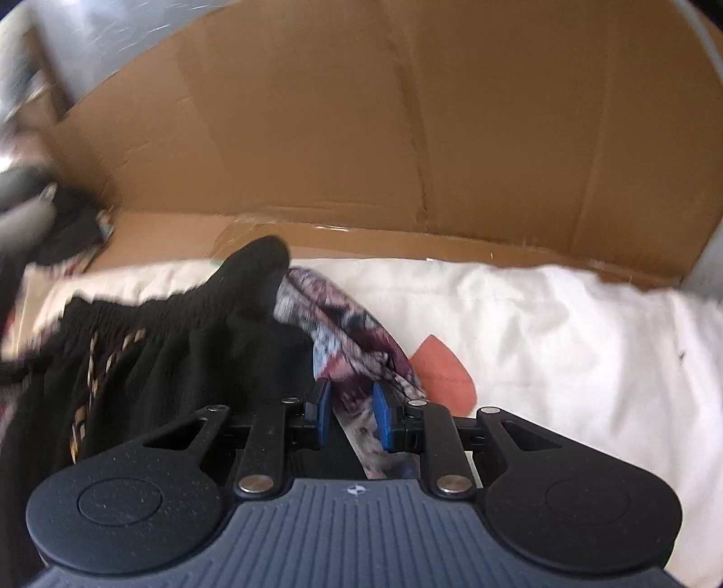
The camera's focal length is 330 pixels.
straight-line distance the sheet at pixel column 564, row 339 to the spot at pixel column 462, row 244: 11.2 centimeters.
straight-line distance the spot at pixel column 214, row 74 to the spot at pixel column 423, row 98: 17.6 centimeters.
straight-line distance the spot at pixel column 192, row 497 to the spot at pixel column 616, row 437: 17.8 centimeters.
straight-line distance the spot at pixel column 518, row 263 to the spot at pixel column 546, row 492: 20.0 centimeters.
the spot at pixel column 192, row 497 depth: 4.8 centimeters.
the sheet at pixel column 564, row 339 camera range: 16.1 centimeters.
